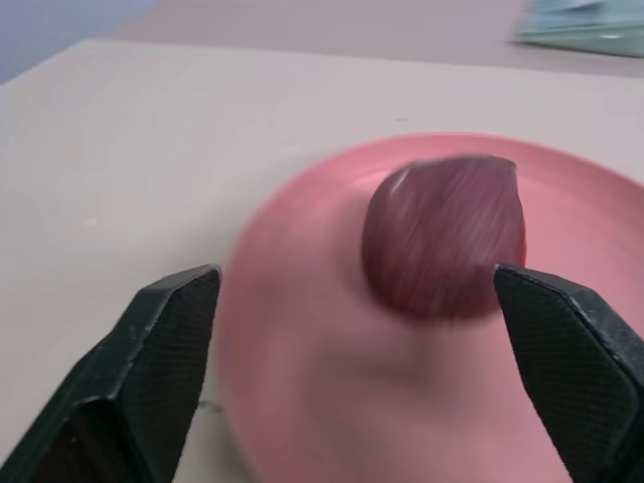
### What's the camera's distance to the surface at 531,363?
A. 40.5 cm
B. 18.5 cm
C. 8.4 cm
C. 8.4 cm

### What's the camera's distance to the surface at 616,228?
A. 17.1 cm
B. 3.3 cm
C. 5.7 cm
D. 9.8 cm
A. 17.1 cm

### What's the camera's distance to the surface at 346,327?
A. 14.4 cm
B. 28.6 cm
A. 14.4 cm

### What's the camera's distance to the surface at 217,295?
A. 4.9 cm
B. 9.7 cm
B. 9.7 cm

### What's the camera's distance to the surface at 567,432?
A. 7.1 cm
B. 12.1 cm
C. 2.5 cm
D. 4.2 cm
A. 7.1 cm

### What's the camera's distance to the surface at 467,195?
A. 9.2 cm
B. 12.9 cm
B. 12.9 cm

